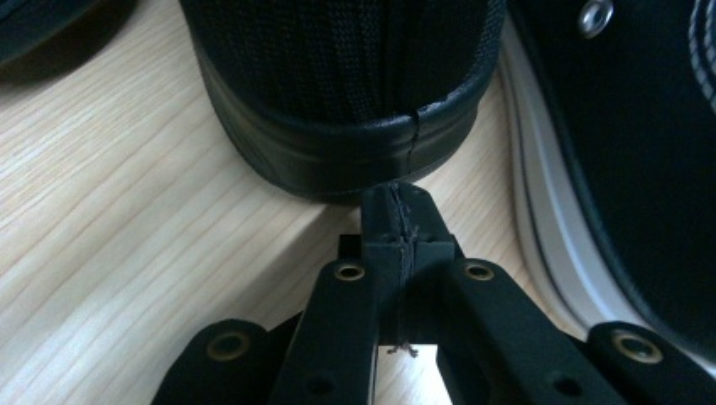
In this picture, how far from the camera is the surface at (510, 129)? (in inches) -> about 5.2 inches
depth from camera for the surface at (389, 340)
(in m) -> about 0.084 meters
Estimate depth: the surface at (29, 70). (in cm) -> about 12.5 centimeters
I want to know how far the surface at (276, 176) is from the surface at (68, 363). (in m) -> about 0.077 meters
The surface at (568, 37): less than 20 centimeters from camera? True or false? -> true
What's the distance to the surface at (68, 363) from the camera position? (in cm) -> about 10.0 centimeters
